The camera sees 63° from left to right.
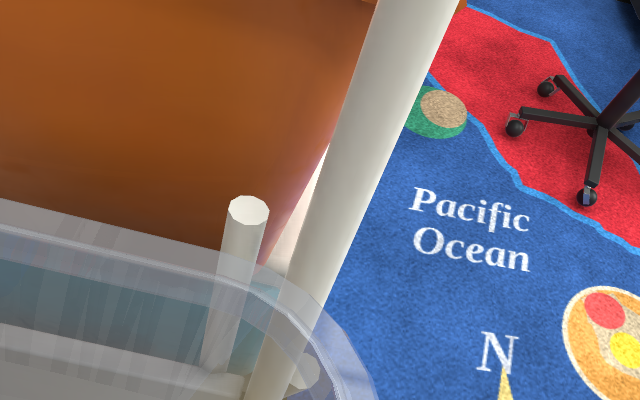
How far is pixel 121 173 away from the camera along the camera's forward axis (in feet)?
1.351

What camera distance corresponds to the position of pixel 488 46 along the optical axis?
1.756 m

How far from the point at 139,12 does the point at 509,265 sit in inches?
42.51

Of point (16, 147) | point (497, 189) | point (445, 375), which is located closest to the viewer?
point (16, 147)

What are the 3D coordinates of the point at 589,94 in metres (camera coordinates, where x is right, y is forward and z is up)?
(0.882, 1.721, 0.345)

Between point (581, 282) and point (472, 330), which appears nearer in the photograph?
point (472, 330)

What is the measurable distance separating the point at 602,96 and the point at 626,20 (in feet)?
2.105

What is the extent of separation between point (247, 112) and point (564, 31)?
77.17 inches

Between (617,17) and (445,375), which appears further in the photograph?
(617,17)

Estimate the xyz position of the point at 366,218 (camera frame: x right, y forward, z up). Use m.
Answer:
(0.104, 1.177, -0.041)

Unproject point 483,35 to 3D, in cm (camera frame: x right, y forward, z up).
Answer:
(55.7, 179.2, 56.0)

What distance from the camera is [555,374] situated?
41.21 inches

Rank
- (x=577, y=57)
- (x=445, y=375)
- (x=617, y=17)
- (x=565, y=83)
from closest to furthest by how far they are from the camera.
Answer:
(x=445, y=375)
(x=565, y=83)
(x=577, y=57)
(x=617, y=17)

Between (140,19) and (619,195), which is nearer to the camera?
(140,19)

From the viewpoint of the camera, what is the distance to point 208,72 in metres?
0.311

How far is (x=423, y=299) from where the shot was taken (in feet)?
3.548

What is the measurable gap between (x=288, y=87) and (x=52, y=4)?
13.6 cm

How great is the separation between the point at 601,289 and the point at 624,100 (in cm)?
50.6

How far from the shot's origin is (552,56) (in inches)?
71.49

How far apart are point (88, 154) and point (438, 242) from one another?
35.88 inches

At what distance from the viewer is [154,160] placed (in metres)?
0.391

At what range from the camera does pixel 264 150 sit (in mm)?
362

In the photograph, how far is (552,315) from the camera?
44.66 inches
